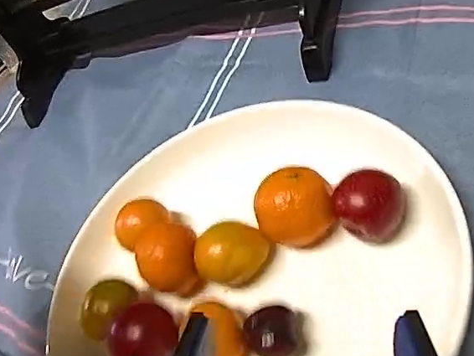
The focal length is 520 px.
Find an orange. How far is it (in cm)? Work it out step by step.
Position in the image: (291, 205)
Edge pixels: (288, 168), (299, 247)
Size in the image = √((299 - 288)² + (247 - 168)²) = 80 px
True size ≈ 4.5 cm
Depth = focal length × true size / size in the image = 520 × 4.5 / 80 = 29.2 cm
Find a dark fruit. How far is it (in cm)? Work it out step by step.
Position in the image: (370, 198)
Edge pixels: (339, 183), (400, 224)
Size in the image = √((400 - 339)² + (224 - 183)²) = 73 px
True size ≈ 3.8 cm
Depth = focal length × true size / size in the image = 520 × 3.8 / 73 = 27.1 cm
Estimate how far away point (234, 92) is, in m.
0.422
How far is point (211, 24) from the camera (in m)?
0.495
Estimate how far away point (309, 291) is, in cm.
28.3
